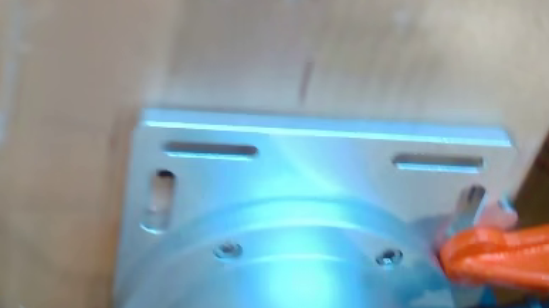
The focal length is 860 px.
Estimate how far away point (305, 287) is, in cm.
28.1
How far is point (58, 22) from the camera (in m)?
0.253
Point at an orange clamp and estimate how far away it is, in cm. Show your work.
Pixel: (519, 244)
Endpoints: (515, 232), (519, 287)
Span in pixels = √((519 − 515)² + (287 − 232)²) = 55 px
Actual span ≈ 1.8 cm
Distance from the camera = focal length × actual span ÷ span in pixels = 860 × 1.8 ÷ 55 = 28.1 cm
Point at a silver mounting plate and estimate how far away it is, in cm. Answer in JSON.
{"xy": [321, 169], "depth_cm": 28.1}
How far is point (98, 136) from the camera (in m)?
0.276
